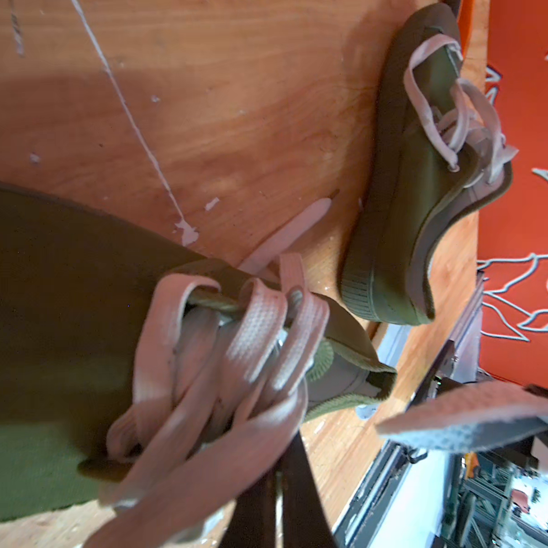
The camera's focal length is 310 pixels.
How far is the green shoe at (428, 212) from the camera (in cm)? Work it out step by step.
Actual size ≈ 22.2 cm
Opposite edges: (406, 324), (461, 57)
Size in the image = √((461 − 406)² + (324 − 57)²) = 273 px
Distance from the camera = focal length × actual size ÷ size in the image = 310 × 22.2 ÷ 273 = 25.2 cm
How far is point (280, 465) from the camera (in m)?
0.08
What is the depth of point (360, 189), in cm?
27.4
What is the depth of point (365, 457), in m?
0.36
